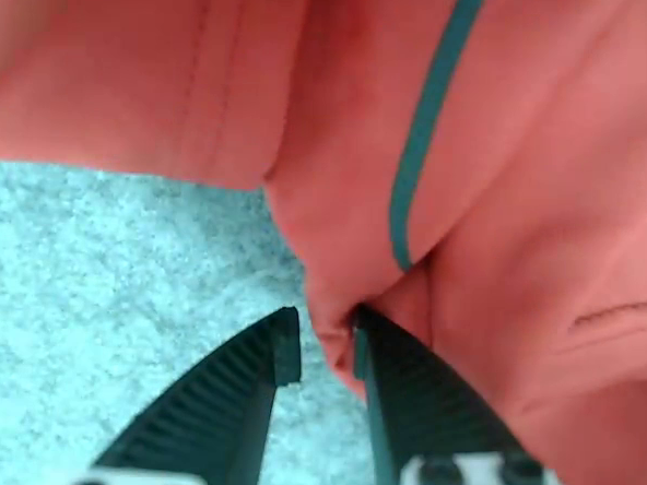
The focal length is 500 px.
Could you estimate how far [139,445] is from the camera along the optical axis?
0.085 metres

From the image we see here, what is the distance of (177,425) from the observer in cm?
9.0

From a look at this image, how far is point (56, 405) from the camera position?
0.570ft

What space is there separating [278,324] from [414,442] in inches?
1.83

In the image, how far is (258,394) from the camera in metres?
0.104

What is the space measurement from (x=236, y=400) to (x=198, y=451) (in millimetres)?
14

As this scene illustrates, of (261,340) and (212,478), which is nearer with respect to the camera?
(212,478)

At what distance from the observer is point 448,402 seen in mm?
95

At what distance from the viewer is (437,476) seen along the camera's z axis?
0.247 ft

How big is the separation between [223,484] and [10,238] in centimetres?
9.7

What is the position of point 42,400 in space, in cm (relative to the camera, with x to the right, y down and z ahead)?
(-9.7, 5.4, 17.2)

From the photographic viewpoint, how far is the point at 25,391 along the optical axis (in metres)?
0.169

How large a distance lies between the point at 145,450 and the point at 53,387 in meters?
0.105

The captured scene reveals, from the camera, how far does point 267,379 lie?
113mm

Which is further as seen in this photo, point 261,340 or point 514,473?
point 261,340

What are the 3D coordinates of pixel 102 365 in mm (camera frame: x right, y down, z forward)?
(-72, 40, 163)
